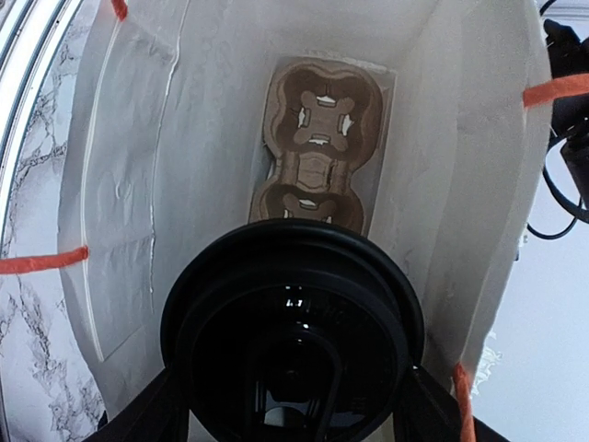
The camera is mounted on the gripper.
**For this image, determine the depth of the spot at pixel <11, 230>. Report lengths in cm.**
19.9 cm

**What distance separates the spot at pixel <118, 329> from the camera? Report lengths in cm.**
27.6 cm

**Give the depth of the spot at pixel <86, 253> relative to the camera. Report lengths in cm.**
24.5 cm

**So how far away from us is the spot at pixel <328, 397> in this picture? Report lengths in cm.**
7.8 cm

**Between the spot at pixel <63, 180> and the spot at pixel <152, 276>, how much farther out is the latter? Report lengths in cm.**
6.7 cm

